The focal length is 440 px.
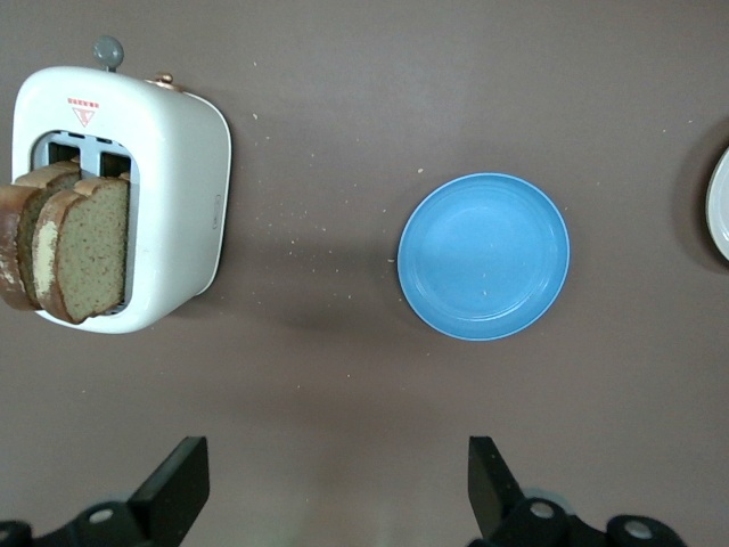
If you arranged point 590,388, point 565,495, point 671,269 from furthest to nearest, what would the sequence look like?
point 565,495 > point 590,388 > point 671,269

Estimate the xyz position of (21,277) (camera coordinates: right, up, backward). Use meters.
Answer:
(-0.248, 0.001, -0.312)

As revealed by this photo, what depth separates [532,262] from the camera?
52.5cm

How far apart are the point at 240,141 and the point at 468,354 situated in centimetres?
37.9

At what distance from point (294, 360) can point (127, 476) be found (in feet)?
1.012

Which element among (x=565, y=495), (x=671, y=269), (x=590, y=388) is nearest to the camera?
(x=671, y=269)

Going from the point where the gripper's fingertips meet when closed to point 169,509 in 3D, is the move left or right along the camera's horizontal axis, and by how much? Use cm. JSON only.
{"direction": "left", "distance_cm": 4.5}

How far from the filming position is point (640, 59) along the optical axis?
474 millimetres

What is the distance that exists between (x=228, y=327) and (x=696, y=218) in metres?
0.583

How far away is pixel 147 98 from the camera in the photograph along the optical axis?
34.8 centimetres

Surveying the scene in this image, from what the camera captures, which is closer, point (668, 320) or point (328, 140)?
point (328, 140)

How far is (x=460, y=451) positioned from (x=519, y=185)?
0.362 meters

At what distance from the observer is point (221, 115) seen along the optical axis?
1.578ft

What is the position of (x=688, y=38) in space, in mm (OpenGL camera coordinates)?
(342, 257, -469)

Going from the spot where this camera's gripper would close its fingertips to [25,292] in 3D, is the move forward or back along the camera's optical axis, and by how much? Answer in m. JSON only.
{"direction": "forward", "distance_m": 0.155}

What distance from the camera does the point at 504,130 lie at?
1.625 ft

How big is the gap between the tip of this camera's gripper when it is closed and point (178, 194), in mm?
296

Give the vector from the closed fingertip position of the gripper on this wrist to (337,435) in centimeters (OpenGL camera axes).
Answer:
(-3.1, -15.1, -43.5)

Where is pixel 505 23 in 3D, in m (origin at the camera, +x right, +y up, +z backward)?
(0.146, 0.273, -0.467)

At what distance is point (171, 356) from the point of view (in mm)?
572

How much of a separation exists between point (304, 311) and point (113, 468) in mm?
368

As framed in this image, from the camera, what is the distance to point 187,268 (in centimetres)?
43.2

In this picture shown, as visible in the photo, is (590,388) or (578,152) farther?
(590,388)

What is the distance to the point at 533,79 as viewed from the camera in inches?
18.94

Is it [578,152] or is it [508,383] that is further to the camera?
[508,383]

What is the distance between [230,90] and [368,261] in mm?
248

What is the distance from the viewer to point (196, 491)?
141mm
